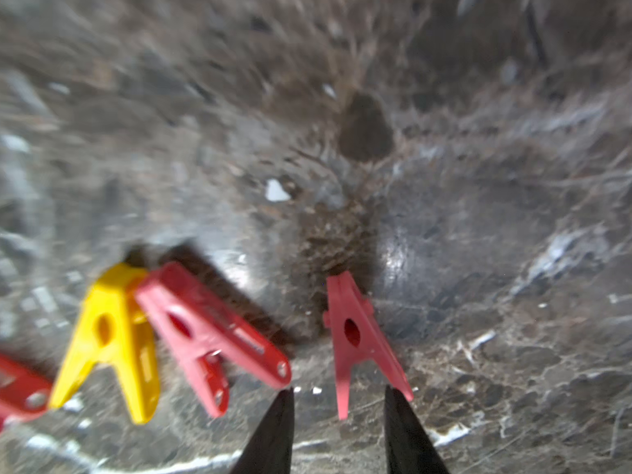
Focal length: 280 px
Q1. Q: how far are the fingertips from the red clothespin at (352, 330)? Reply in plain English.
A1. That's about 2.4 centimetres.

